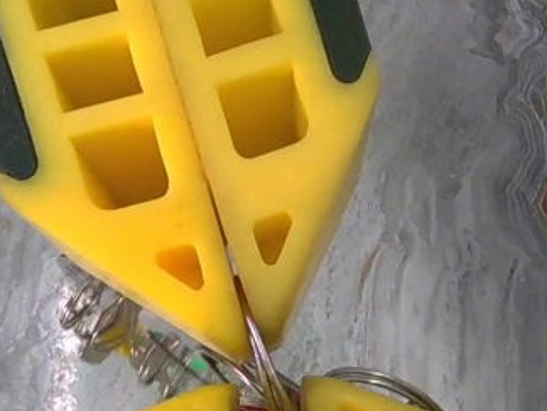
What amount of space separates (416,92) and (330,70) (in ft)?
0.789

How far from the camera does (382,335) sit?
0.260m

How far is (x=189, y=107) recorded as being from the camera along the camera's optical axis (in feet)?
0.273

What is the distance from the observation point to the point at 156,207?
83mm

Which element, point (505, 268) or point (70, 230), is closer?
point (70, 230)

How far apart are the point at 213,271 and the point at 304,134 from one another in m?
0.022

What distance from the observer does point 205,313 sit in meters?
0.083

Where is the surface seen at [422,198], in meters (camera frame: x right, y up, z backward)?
(0.064, 0.003, -0.287)

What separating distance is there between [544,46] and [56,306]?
10.16 inches

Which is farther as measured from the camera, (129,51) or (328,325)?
(328,325)

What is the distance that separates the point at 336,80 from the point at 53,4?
0.130ft

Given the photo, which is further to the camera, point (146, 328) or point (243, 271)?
point (146, 328)

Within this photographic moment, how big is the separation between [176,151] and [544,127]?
256 millimetres

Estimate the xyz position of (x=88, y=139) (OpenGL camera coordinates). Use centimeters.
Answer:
(-2.3, 0.8, -8.3)

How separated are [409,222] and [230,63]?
0.688ft

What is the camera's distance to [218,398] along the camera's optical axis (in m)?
0.086

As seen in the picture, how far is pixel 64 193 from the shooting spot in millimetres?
82

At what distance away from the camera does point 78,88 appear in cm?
8.8

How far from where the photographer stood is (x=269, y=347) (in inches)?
3.43

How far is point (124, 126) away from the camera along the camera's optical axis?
8.3 cm

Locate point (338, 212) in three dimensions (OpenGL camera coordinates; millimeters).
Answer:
(9, -1, -93)
